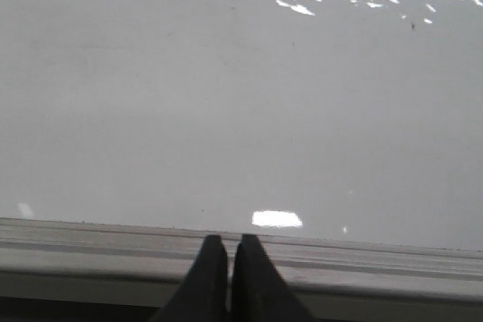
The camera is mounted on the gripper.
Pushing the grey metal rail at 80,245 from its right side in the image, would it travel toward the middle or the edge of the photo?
the edge

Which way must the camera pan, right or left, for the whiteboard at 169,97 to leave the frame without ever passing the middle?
right

